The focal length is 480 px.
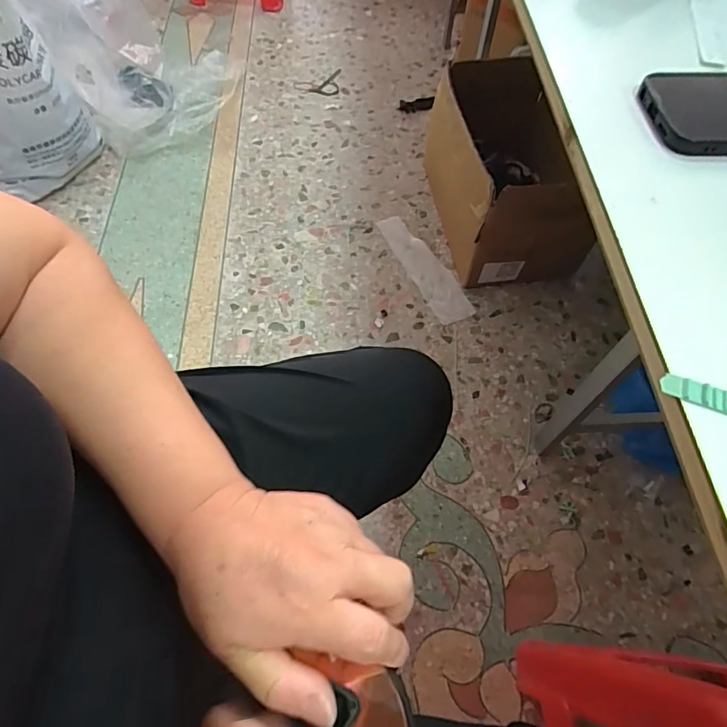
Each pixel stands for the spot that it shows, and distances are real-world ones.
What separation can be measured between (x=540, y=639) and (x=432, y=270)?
83.6 centimetres

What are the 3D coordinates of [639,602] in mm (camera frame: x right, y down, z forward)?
(495, 429, 869)

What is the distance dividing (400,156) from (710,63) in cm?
117.8

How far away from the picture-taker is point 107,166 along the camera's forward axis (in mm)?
1377

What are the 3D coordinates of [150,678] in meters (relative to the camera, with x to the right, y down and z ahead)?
(-0.112, 0.166, 0.255)

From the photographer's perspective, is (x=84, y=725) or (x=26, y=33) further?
(x=26, y=33)

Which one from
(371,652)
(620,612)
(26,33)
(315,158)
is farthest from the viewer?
(315,158)

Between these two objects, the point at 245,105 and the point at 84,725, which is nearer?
the point at 84,725

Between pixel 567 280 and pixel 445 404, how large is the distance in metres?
0.866

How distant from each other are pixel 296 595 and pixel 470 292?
1.074 m

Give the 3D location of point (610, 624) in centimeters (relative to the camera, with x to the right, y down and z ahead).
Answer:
(43.1, 45.6, 84.5)

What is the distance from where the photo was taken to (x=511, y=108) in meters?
1.337

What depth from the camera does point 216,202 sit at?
4.472 ft

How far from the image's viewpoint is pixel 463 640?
2.752 ft

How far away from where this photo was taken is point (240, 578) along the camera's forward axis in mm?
234

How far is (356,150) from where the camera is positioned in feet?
4.854

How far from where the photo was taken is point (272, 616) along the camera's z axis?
0.745 ft

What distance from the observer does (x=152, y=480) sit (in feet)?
0.850

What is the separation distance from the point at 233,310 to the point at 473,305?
0.588 meters

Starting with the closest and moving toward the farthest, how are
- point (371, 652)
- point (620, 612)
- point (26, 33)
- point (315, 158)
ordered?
1. point (371, 652)
2. point (620, 612)
3. point (26, 33)
4. point (315, 158)

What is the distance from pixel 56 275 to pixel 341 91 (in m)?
1.562

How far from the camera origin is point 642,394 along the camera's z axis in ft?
3.107
